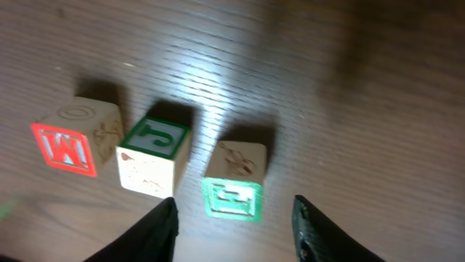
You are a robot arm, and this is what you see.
Prompt: In 'from the camera, the green block near x=233, y=196 is on the ___ of the wooden block near x=154, y=149', which option is incorrect, right or left?
Response: Left.

Prompt: Reading the scene right to left like a line of text, which comes first, the green block near x=233, y=196 or the wooden block near x=154, y=149?
Response: The green block.

Prompt: Would the green block near x=233, y=196 have a bigger row number than the wooden block near x=154, y=149 in an image array where row 0 is the top?
Response: Yes.

